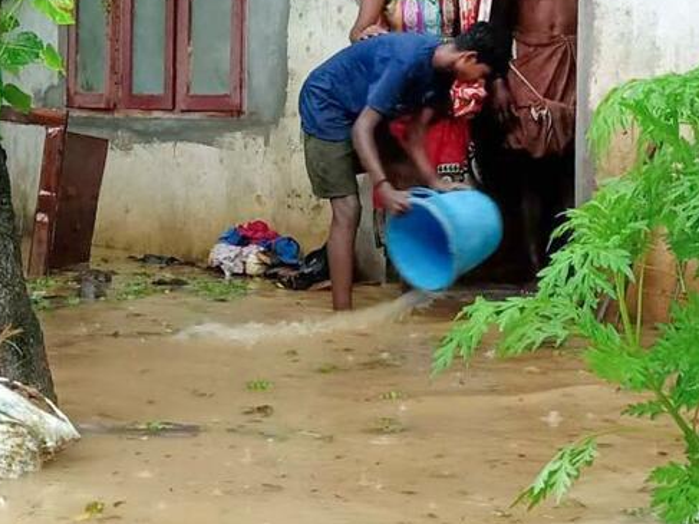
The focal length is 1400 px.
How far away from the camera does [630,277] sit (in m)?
2.12

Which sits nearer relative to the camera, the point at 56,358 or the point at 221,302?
the point at 56,358

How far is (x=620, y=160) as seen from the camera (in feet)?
19.9

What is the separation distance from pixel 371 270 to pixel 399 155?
102 cm

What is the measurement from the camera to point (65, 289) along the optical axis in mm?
7108

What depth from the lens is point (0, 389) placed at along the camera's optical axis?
3.54 m

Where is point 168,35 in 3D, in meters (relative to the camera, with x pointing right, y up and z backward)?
(-1.13, 1.42, -8.68)

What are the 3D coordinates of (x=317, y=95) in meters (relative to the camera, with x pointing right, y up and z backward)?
(-0.15, 0.77, -6.50)

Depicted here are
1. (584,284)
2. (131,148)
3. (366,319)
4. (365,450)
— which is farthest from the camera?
(131,148)

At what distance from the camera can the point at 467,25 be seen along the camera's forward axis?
6.96 meters

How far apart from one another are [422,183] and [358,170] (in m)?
0.43

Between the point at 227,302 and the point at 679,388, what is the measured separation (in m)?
4.89

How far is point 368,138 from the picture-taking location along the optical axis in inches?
238

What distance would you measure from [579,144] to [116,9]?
12.6 feet

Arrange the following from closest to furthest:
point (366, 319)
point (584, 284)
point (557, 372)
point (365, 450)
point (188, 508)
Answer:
point (584, 284) < point (188, 508) < point (365, 450) < point (557, 372) < point (366, 319)

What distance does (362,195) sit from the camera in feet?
24.5

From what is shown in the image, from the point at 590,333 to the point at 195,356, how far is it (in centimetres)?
337

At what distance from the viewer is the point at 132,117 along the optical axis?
29.3ft

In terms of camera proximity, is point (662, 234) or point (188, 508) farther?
point (188, 508)

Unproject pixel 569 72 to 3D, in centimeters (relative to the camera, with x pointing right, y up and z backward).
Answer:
(114, 99, -740)

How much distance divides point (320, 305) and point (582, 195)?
4.41ft

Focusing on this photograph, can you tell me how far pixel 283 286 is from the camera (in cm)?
737

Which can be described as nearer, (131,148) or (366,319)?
(366,319)
